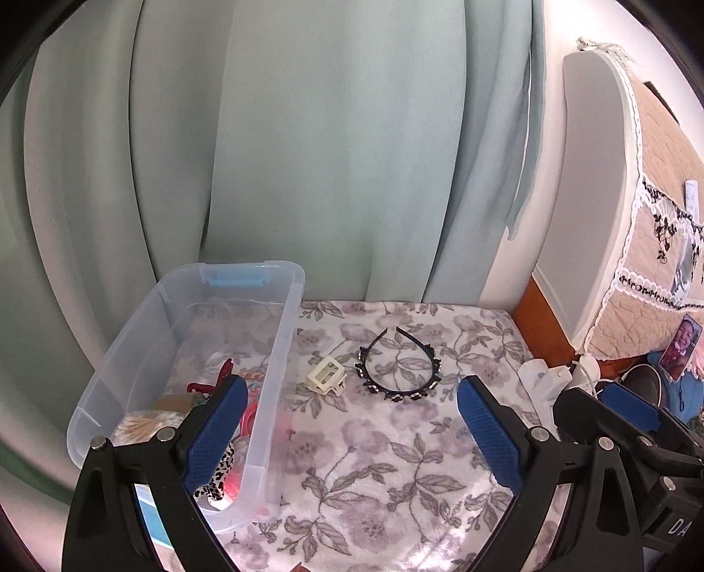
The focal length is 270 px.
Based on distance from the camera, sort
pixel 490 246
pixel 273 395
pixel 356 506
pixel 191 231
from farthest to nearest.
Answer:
1. pixel 490 246
2. pixel 191 231
3. pixel 356 506
4. pixel 273 395

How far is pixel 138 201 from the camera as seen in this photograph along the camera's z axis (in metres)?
0.281

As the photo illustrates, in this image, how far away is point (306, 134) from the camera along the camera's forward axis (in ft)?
0.962

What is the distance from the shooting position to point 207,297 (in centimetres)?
35.8

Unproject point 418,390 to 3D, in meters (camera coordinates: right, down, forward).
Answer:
(0.097, 0.127, 0.364)

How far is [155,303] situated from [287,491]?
0.945 feet

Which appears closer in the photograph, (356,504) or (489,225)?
(356,504)

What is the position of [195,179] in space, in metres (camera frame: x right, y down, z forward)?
(-0.228, -0.180, 0.319)

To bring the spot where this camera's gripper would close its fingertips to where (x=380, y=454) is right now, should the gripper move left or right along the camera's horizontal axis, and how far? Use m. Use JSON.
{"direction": "right", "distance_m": 0.038}

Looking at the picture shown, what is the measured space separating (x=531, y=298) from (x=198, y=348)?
2.065 feet

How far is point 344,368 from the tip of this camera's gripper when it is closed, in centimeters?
26.1

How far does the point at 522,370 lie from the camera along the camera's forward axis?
37.6 cm

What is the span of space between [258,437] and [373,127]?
0.370 m

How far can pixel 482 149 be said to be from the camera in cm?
29.7

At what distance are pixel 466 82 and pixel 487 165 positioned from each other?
13.0 cm

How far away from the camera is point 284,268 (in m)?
0.329

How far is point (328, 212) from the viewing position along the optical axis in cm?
38.5

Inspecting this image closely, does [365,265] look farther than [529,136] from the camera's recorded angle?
Yes

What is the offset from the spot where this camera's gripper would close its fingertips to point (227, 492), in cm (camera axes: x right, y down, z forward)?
(-11.2, 13.8, 5.1)

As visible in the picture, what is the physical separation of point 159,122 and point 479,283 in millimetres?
616

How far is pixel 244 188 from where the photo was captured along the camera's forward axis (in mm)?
331

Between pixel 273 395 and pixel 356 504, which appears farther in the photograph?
pixel 356 504

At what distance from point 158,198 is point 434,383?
0.491 meters

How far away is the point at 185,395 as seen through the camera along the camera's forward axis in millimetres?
269

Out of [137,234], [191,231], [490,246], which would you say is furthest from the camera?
[490,246]

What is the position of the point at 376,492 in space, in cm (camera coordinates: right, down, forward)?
(3.0, 22.2, 25.7)

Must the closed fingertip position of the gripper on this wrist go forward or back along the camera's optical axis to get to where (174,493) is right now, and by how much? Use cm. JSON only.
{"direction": "back", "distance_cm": 8.8}
